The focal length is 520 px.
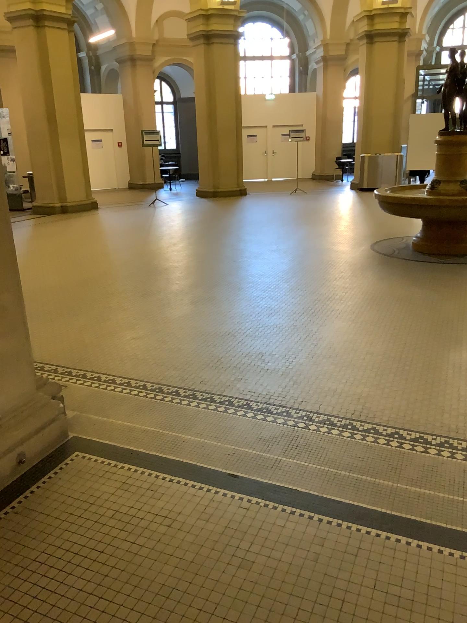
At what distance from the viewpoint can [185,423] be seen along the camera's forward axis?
9.76ft

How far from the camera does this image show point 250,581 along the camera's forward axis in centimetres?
188

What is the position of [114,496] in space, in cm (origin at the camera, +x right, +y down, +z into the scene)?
(-54, 87, 236)

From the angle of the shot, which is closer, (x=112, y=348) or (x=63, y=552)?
(x=63, y=552)

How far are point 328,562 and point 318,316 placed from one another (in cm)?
282

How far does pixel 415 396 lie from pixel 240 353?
51.6 inches

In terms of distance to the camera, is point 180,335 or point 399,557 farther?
point 180,335

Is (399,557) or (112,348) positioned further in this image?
(112,348)

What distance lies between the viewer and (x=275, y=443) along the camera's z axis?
9.04 ft

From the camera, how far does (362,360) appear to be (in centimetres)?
371

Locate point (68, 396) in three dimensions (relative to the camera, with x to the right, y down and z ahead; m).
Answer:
(-1.06, 0.59, 3.34)

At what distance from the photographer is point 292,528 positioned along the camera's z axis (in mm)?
2133

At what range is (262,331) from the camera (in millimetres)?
4312

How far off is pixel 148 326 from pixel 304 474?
7.75 feet

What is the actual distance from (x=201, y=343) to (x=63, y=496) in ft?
6.27

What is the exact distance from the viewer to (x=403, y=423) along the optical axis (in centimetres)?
287

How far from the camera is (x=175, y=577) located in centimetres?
191

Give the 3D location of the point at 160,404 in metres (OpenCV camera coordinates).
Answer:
(-0.45, 0.61, 3.20)

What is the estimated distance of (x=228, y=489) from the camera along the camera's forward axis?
7.82 ft

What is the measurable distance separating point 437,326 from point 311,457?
86.0 inches

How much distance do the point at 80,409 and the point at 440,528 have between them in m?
2.08
